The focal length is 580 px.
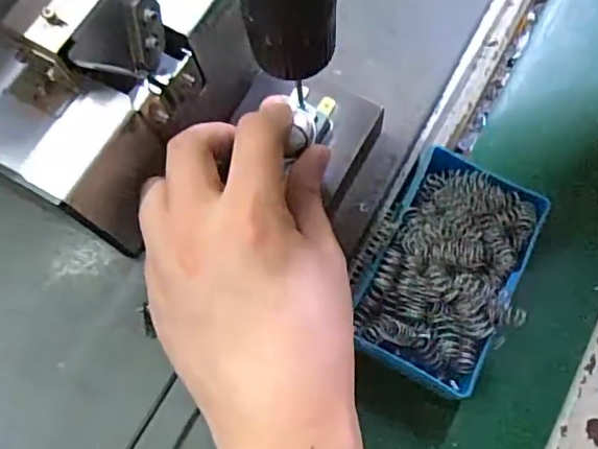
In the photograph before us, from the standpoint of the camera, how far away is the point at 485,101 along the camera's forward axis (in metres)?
0.364

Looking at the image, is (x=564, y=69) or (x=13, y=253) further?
(x=564, y=69)

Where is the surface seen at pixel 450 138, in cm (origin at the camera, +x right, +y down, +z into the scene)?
(9.0, -5.1, 34.2)

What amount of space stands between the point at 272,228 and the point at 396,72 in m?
0.154

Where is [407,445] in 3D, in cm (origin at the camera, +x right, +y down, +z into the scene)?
(5.5, 11.3, 29.5)

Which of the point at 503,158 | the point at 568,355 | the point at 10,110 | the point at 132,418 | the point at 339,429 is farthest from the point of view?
the point at 503,158

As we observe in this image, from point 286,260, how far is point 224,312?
29 millimetres

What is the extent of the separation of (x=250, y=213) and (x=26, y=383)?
0.517ft

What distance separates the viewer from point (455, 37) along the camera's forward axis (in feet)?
1.071

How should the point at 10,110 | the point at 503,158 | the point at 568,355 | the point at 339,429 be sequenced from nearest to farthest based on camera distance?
1. the point at 339,429
2. the point at 10,110
3. the point at 568,355
4. the point at 503,158

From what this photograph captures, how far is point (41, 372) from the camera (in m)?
0.287

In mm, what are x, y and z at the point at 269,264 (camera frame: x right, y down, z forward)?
(-10, 14, 210)

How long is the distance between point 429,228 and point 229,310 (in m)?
0.126

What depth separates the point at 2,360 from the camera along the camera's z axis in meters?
0.288

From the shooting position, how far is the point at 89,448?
0.273 metres

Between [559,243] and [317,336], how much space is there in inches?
7.34

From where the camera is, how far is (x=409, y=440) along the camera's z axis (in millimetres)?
296

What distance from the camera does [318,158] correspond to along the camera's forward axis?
0.267 m

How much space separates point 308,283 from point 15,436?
0.556ft

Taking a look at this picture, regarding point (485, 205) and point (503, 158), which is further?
point (503, 158)

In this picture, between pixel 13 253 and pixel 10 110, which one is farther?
pixel 13 253

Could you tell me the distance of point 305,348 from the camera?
20.7cm

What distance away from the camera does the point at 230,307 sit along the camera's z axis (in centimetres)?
20.8
